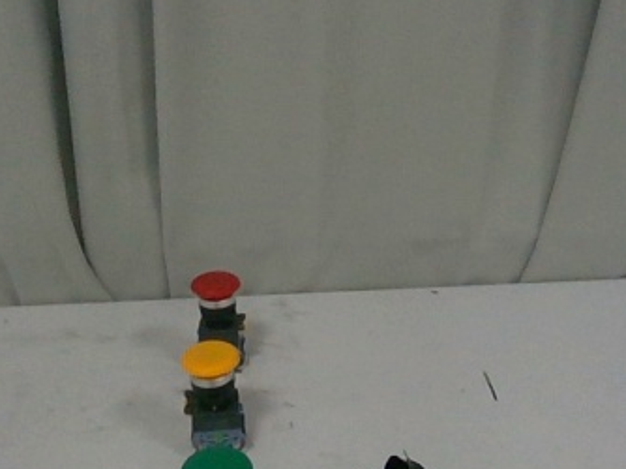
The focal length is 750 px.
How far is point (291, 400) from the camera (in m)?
0.567
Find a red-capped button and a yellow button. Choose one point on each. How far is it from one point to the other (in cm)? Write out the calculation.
Red-capped button: pixel (212, 286), depth: about 57.3 cm
Yellow button: pixel (208, 359), depth: about 47.9 cm
Gap in the image plane: about 5.2 cm
Depth gap = 57.3 - 47.9 = 9.4 cm
Distance = sqrt(gap in the image plane^2 + depth gap^2) = sqrt(5.2^2 + 9.4^2) = 10.7 cm
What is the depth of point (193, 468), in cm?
39.1
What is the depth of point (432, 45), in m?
0.570
